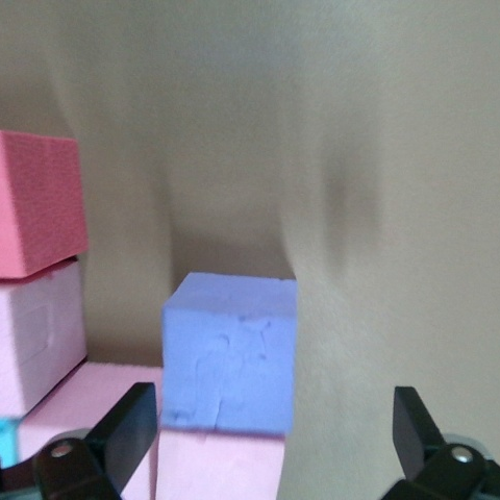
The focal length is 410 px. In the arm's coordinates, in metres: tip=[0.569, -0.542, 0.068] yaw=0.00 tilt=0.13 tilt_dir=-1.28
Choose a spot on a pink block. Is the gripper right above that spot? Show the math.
Pink block: pixel (220, 466)
Spot straight below the gripper: (276, 387)
Offset right in the image ≈ -0.027 m
Offset up in the image ≈ -0.040 m
Image right, in the arm's axes = (cos(yaw), sin(yaw)) = (cos(0.00), sin(0.00)) = (1.000, 0.000)
Image up, in the arm's axes = (-sin(yaw), cos(yaw)) = (0.000, 1.000)
Move = offset right × image right + offset up × image up = -0.027 × (1.000, 0.000) + (-0.040) × (0.000, 1.000) = (-0.027, -0.040) m
Goal = tip + move = (0.569, -0.542) + (-0.027, -0.040) = (0.542, -0.582) m
Length of the move = √((-0.027)² + (-0.040)²) = 0.048 m
Lined up (within 0.02 m)? 0.048 ≥ 0.02, so no
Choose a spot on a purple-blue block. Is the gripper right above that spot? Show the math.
Purple-blue block: pixel (230, 352)
Spot straight below the gripper: (276, 387)
Offset right in the image ≈ -0.019 m
Offset up in the image ≈ 0.017 m
Image right, in the arm's axes = (cos(yaw), sin(yaw)) = (cos(0.00), sin(0.00)) = (1.000, 0.000)
Image up, in the arm's axes = (-sin(yaw), cos(yaw)) = (0.000, 1.000)
Move = offset right × image right + offset up × image up = -0.019 × (1.000, 0.000) + 0.017 × (0.000, 1.000) = (-0.019, 0.017) m
Goal = tip + move = (0.569, -0.542) + (-0.019, 0.017) = (0.550, -0.525) m
Length of the move = √((-0.019)² + 0.017²) = 0.025 m
Lined up (within 0.02 m)? 0.025 ≥ 0.02, so no
